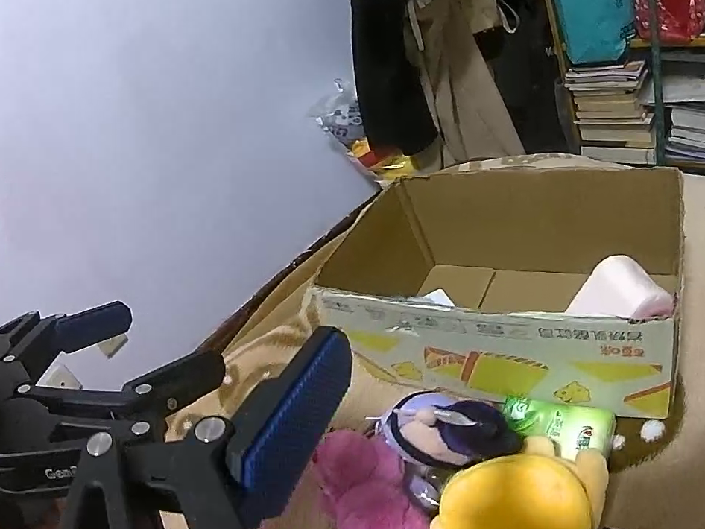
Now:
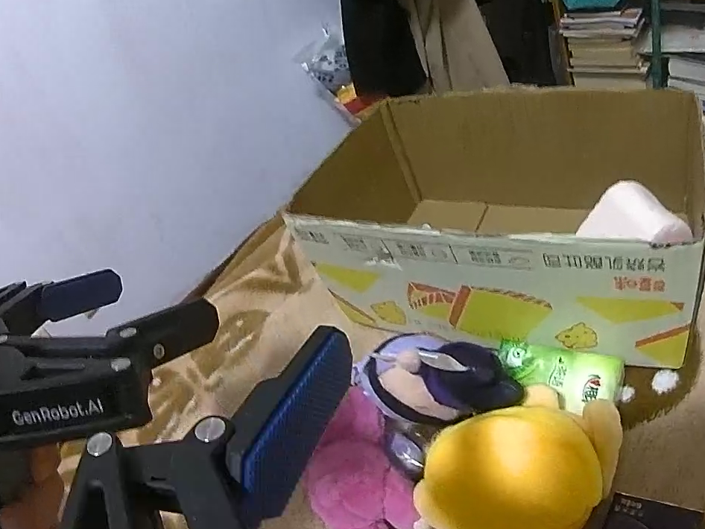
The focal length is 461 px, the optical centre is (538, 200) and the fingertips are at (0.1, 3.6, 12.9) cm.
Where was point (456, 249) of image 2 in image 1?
[465, 322]
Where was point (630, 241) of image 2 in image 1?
[610, 318]
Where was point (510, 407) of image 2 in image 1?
[512, 455]
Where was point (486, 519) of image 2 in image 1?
out of view
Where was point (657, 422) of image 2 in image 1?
[643, 467]
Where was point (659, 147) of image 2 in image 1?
[645, 223]
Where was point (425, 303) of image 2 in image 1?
[440, 364]
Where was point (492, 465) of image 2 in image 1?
[497, 501]
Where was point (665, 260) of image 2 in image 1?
[642, 333]
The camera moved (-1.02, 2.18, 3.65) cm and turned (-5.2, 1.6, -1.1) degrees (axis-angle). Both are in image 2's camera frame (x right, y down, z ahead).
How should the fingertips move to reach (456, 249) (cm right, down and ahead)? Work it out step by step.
Same point in image 1: (465, 322)
Lens distortion: too large to triangulate
Estimated depth ≈ 22.3 cm
Right of the camera = (x - centre x) · depth / focal length = (456 - 538) · 22.3 / 461 = -4.0 cm
Down from the camera = (y - centre y) · depth / focal length = (249 - 200) · 22.3 / 461 = 2.4 cm
Offset = (right, down, depth) - fingertips = (-4.0, 2.4, 22.3) - (0.1, 3.6, 12.9) = (-4.1, -1.2, 9.4) cm
Would closing now pinch that exact spot? no
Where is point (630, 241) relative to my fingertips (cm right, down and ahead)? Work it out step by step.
Same point in image 1: (610, 318)
Lens distortion: small
With the camera's turn undone = (610, 318) rotated by (5.2, -1.6, 1.1) degrees = (594, 275)
Parallax in x = 594 - 630 = -36 px
Pixels from centre = 594 - 538 = 56 px
Depth = (focal length · move right - pixels from centre · move ahead) / parallax = (461 · (-1.02) - 56 · 3.65) / (-36) = (-470.22 - 204.4) / (-36) = -674.62 / (-36) = 18.7 cm
Right of the camera = (x - centre x) · depth / focal length = (630 - 538) · 18.7 / 461 = 3.7 cm
Down from the camera = (y - centre y) · depth / focal length = (241 - 200) · 18.7 / 461 = 1.7 cm
Offset = (right, down, depth) - fingertips = (3.7, 1.7, 18.7) - (0.1, 3.6, 12.9) = (3.6, -1.9, 5.8) cm
Would closing now pinch that exact spot? no
